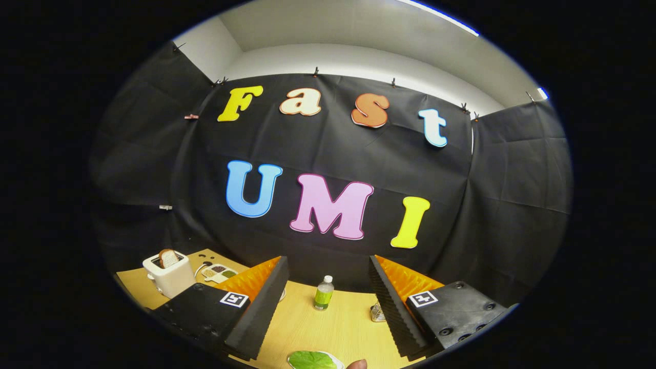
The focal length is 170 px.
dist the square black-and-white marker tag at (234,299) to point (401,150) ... 82 centimetres.
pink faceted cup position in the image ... No pink faceted cup in this image.
